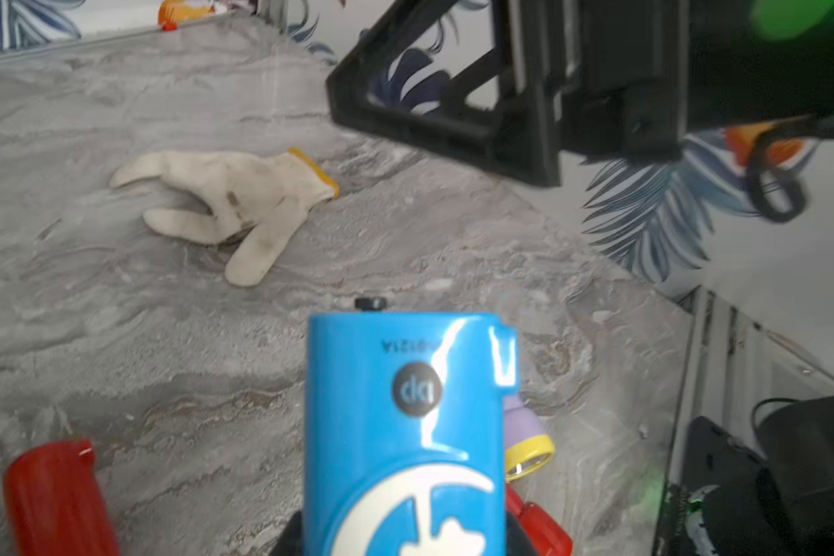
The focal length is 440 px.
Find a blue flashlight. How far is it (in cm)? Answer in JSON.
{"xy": [405, 463], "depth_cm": 6.9}
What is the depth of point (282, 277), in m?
0.371
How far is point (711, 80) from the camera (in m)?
0.113
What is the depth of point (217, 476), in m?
0.266
